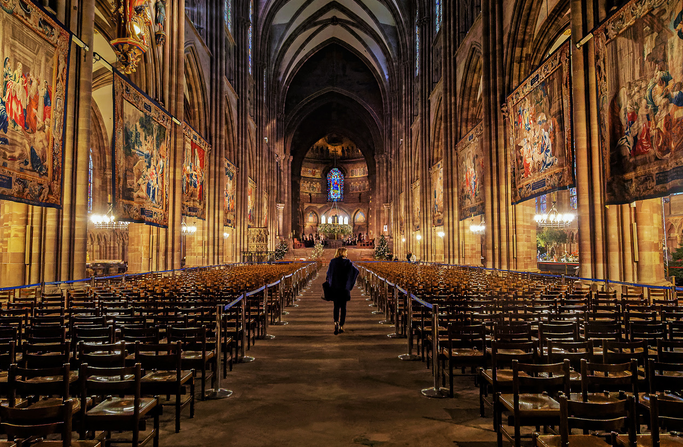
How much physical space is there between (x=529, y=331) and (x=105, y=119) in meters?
30.0

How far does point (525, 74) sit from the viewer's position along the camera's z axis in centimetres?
2132

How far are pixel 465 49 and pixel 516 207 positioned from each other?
10.5m

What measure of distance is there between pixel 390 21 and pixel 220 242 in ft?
102

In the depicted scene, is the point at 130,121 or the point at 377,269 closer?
the point at 130,121

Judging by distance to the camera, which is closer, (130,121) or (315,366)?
(315,366)

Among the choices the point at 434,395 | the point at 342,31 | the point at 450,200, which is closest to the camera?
the point at 434,395

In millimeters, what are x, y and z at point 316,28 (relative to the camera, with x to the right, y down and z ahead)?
(-2784, -21554, 53634)

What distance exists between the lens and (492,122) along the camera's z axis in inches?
879

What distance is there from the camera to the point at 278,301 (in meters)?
12.7

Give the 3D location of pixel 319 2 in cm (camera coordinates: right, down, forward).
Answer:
(-219, -2258, 4965)

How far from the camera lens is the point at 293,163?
68.6 m

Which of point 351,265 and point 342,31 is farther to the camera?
point 342,31

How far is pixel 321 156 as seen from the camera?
76.1 metres

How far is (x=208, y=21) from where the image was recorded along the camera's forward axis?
1150 inches

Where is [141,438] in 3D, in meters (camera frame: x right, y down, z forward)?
(-1.83, 1.97, 4.53)

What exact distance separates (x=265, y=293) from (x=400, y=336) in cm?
293

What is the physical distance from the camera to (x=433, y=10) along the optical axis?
3532 centimetres

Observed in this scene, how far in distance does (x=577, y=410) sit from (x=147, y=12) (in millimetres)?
19422

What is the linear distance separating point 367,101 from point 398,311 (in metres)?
52.3

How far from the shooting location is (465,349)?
6956mm

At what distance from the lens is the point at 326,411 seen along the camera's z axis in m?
5.31

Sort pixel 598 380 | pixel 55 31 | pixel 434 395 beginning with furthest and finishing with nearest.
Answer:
pixel 55 31, pixel 434 395, pixel 598 380
